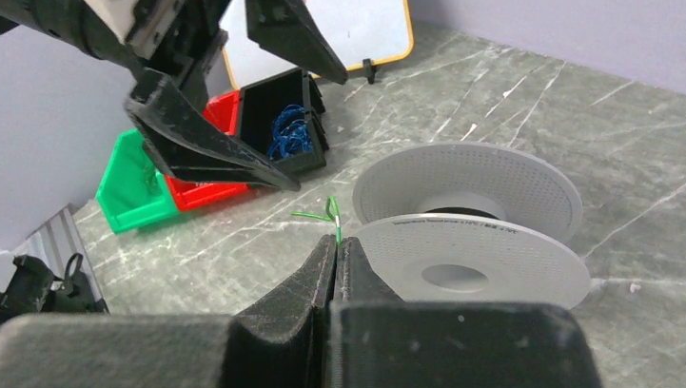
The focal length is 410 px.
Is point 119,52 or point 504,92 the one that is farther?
point 504,92

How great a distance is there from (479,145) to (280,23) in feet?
0.522

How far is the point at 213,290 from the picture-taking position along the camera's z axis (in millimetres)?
558

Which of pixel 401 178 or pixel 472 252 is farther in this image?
pixel 401 178

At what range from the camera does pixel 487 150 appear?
29.3cm

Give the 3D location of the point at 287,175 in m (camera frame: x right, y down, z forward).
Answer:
(-0.034, -0.012, 0.260)

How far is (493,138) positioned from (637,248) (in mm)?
214

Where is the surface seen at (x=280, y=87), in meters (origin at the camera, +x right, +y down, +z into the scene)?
(-0.102, -0.174, 0.676)

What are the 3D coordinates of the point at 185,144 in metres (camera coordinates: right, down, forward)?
(-0.077, -0.024, 0.203)

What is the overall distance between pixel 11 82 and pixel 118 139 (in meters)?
0.167

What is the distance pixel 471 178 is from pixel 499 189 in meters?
0.026

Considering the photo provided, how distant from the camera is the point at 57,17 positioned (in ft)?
0.700

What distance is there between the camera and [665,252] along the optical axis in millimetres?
384

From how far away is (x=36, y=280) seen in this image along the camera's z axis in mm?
522

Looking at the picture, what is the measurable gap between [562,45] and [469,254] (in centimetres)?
43.0

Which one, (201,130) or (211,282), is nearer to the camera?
(201,130)

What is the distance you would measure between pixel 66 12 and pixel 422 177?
252mm

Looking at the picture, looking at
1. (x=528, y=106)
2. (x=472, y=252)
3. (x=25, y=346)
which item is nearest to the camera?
(x=25, y=346)

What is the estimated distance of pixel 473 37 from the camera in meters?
0.676

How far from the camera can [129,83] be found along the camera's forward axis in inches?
29.95

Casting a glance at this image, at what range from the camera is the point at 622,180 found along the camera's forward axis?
1.447 feet

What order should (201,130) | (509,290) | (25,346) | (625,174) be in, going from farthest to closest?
(625,174) > (509,290) > (201,130) > (25,346)

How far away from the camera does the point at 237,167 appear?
0.253 m
